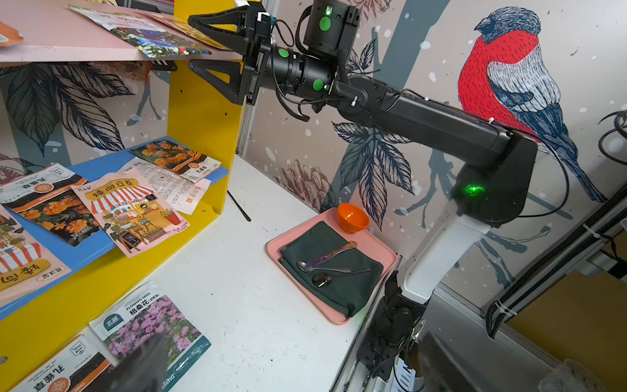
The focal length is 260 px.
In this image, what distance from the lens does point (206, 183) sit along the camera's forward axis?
0.559 meters

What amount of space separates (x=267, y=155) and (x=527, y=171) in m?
0.841

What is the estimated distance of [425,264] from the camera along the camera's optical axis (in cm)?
46.1

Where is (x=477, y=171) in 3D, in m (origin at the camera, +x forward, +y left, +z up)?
(0.387, -0.231, 0.032)

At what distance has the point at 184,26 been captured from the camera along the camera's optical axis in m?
0.456

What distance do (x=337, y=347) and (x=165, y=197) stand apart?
1.488 feet

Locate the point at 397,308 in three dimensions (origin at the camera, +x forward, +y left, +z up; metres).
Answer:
(0.518, -0.161, -0.206)

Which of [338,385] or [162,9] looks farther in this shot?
[162,9]

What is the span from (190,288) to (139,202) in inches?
7.66

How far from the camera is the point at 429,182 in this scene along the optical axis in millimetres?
784

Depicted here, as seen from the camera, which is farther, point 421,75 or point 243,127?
point 243,127

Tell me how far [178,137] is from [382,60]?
1.949ft

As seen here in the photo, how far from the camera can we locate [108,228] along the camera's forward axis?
38.3 cm

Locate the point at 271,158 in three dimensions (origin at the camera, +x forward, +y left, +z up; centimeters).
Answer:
(103.9, 17.6, 14.3)

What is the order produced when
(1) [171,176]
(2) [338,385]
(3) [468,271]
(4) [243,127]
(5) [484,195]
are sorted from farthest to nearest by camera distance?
(4) [243,127] > (3) [468,271] > (1) [171,176] > (2) [338,385] > (5) [484,195]

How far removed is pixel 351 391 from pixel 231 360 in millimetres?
232

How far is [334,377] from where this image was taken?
0.499m

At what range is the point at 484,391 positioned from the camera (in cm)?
7.0

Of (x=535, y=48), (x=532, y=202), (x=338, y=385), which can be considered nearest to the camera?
(x=338, y=385)

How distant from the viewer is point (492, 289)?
78.9 centimetres

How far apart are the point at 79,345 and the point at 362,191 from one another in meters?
0.778

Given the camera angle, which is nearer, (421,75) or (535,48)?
(535,48)

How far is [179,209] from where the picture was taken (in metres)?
0.476
